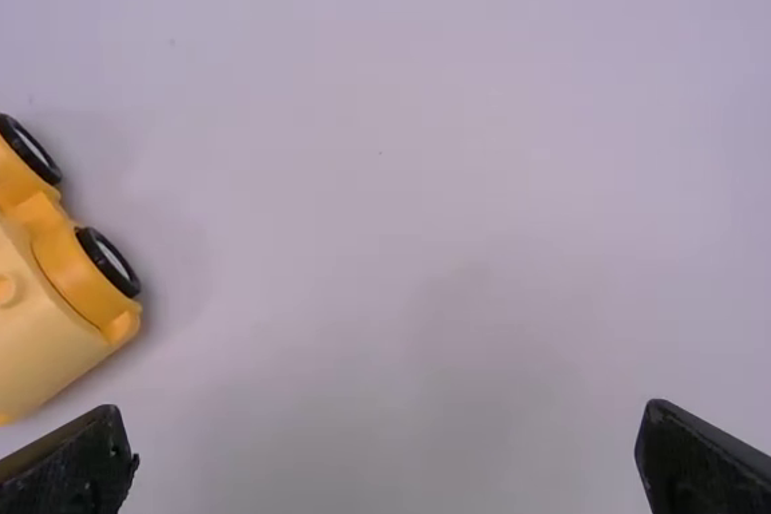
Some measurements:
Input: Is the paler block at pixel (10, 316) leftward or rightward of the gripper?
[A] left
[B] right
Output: A
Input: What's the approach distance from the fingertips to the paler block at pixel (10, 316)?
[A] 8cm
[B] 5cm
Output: B
